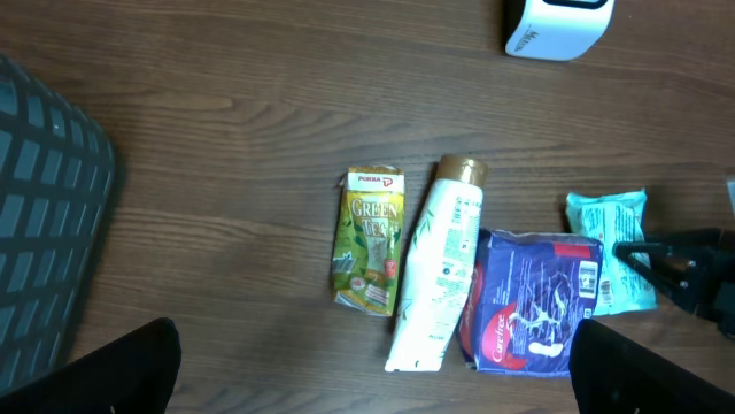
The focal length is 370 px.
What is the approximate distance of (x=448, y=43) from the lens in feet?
1.350

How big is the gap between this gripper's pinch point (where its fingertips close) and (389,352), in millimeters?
304

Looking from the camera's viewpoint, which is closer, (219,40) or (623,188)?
(219,40)

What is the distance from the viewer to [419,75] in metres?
0.405

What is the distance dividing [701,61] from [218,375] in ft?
2.102

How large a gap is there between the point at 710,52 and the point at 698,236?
0.243 metres

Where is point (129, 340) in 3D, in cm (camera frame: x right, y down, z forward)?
(-5.1, 2.8, 7.8)

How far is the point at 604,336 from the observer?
0.261 ft

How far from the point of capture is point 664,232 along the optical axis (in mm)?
414

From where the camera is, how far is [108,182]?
1.066 feet

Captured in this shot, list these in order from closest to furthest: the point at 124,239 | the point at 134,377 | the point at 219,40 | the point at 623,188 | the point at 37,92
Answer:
the point at 134,377
the point at 37,92
the point at 124,239
the point at 219,40
the point at 623,188

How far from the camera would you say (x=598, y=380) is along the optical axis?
77 millimetres

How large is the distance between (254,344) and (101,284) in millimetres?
158

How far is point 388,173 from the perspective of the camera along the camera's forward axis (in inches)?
13.43

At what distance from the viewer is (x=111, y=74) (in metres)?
0.376

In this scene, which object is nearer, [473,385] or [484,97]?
[473,385]

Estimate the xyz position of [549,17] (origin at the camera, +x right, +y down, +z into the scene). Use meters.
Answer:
(0.176, -0.185, 0.360)

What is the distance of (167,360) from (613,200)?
418mm

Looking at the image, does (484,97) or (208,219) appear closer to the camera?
(208,219)

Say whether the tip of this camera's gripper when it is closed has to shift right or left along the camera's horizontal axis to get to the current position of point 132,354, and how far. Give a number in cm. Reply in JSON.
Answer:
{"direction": "left", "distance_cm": 4.8}

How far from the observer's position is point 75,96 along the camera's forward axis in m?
0.371

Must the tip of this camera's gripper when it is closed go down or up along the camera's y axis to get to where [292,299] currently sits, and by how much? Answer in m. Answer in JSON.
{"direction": "down", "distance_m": 0.057}

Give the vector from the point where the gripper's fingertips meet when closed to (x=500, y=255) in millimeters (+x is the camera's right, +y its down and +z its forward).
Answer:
(119, 9, 240)

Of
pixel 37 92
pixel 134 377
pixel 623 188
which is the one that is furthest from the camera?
pixel 623 188

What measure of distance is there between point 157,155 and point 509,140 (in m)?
0.368

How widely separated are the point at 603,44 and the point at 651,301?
0.291 meters

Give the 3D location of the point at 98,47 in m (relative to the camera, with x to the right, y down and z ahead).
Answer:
(-0.276, -0.164, 0.377)
